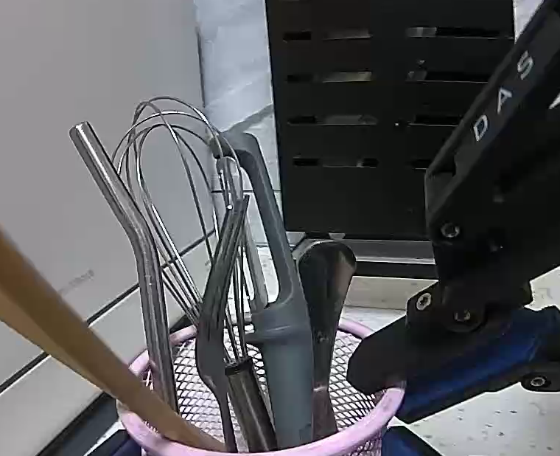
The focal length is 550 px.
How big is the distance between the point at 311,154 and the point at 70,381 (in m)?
0.211

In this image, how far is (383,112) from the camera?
0.345m

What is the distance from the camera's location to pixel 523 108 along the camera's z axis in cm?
8.4

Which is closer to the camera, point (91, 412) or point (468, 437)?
point (468, 437)

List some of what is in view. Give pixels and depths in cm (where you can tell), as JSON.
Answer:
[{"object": "slotted black knife block", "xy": [388, 66], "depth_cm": 33.5}, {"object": "grey plastic utensil", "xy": [278, 302]}, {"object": "steel fork", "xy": [219, 285]}, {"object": "wire whisk", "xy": [169, 161]}, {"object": "spoon handle", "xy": [326, 285], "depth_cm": 14.1}, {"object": "bent steel straw", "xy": [130, 226]}]

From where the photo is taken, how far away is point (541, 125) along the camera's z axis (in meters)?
0.085

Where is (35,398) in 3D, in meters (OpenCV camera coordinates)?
(-0.121, 0.081, 0.243)

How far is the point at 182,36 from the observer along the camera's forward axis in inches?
14.94

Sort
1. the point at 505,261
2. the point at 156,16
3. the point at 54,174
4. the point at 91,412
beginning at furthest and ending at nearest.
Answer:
the point at 156,16, the point at 91,412, the point at 54,174, the point at 505,261

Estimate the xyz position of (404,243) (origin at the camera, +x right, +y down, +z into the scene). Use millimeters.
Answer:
(88, 10, 383)

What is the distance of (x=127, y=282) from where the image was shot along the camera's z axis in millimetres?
325

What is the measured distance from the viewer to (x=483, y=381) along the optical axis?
0.130 meters

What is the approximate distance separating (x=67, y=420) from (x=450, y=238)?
9.43 inches

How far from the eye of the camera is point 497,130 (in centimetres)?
9.0

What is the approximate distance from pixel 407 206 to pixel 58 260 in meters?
0.220

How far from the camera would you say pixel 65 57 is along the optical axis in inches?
10.23

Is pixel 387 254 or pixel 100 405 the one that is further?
pixel 387 254

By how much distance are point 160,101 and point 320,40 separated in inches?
4.43
